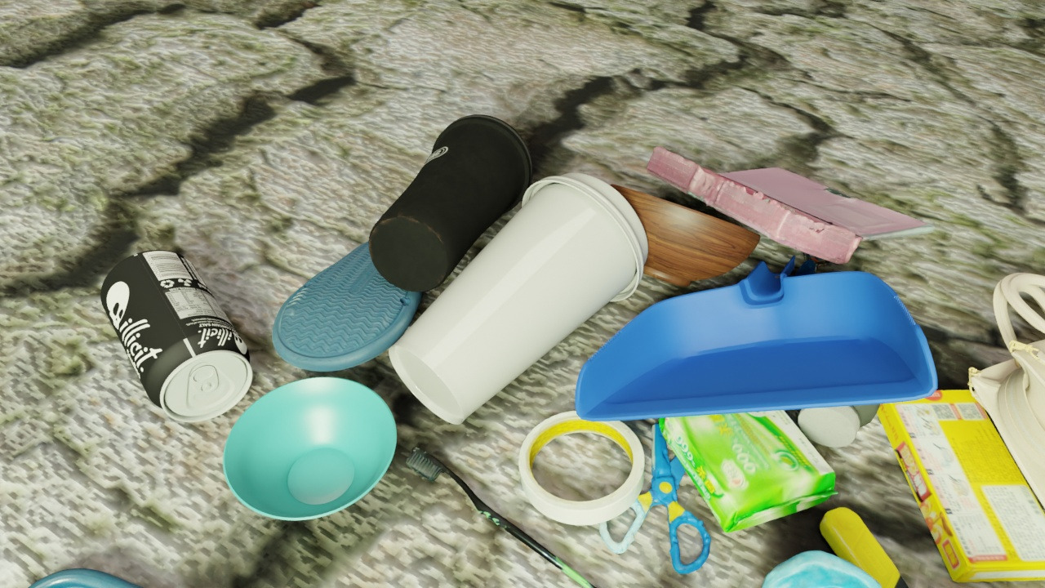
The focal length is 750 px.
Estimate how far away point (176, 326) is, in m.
0.578
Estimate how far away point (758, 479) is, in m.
0.553
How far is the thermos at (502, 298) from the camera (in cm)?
63.3
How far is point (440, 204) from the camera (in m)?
0.644
